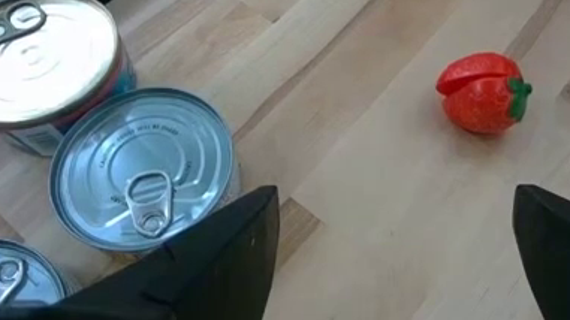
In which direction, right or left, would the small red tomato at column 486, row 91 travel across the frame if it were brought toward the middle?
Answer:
left
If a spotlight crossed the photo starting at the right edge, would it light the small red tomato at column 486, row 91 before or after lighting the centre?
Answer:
before
